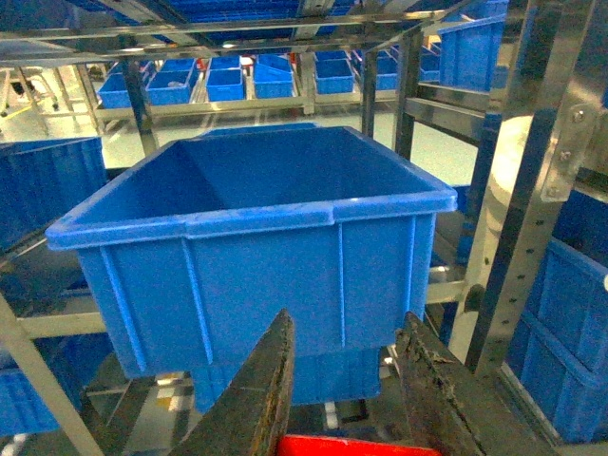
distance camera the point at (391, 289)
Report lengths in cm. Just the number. 37.5
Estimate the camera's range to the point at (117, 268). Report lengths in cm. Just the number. 33.0
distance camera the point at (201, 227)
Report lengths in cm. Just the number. 30.8
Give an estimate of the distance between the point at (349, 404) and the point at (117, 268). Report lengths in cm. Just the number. 93.8
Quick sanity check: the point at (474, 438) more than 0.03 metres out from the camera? yep
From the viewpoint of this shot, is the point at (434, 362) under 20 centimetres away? yep
